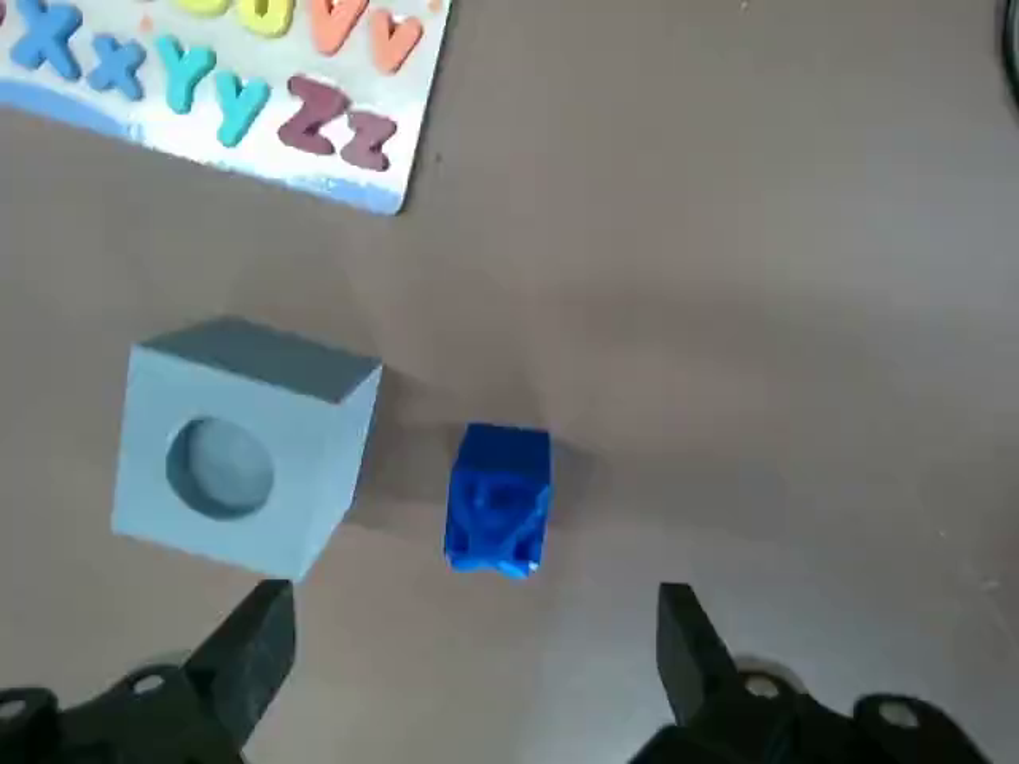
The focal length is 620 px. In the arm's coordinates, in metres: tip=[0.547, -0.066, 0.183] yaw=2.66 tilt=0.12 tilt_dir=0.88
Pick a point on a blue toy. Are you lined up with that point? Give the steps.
Blue toy: pixel (500, 497)
Where the gripper would land: (511, 400)
Gap right in the image ≈ -0.002 m
Gap up in the image ≈ -0.026 m
Image right, in the arm's axes = (cos(yaw), sin(yaw)) = (cos(2.66), sin(2.66)) = (-0.886, 0.463)
Image up, in the arm's axes = (-sin(yaw), cos(yaw)) = (-0.463, -0.886)
Move = gap right × image right + gap up × image up = -0.002 × (-0.886, 0.463) + (-0.026) × (-0.463, -0.886) = (0.014, 0.022) m
New position = tip + move = (0.547, -0.066) + (0.014, 0.022) = (0.561, -0.044) m
Length of the move = √(0.014² + 0.022²) = 0.026 m
Lined up (within 0.02 m)? 0.026 ≥ 0.02, so no
